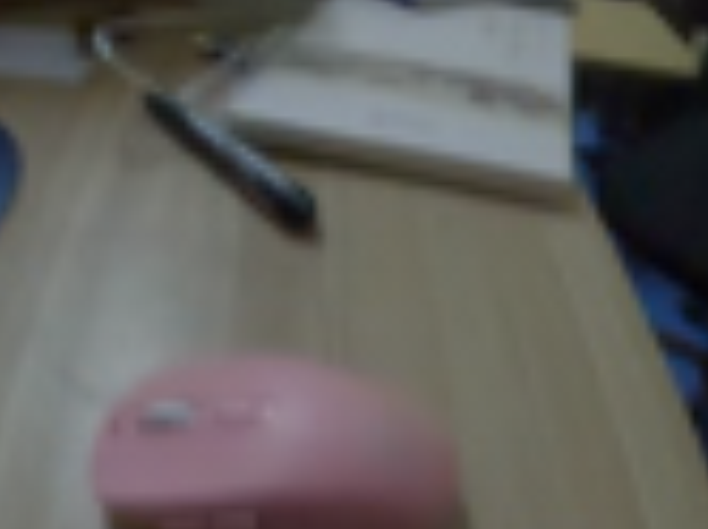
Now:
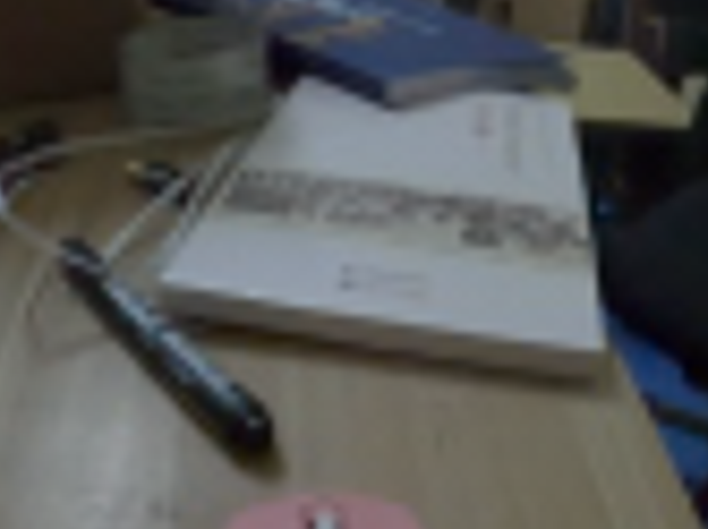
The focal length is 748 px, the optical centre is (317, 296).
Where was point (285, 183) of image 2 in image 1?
[327, 54]
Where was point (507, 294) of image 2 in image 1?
[499, 137]
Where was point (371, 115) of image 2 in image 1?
[399, 14]
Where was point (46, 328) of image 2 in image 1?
[134, 146]
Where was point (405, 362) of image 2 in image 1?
[417, 181]
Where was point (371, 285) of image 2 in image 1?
[393, 124]
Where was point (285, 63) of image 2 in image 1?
out of view
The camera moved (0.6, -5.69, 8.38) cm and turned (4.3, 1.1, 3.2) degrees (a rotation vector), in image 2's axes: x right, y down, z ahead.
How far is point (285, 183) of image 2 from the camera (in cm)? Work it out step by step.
Same point in image 1: (327, 54)
Lens distortion: too large to triangulate
Depth ~ 35.6 cm
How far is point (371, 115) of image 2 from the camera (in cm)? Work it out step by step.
Same point in image 1: (399, 14)
Lens distortion: too large to triangulate
Depth ~ 42.6 cm
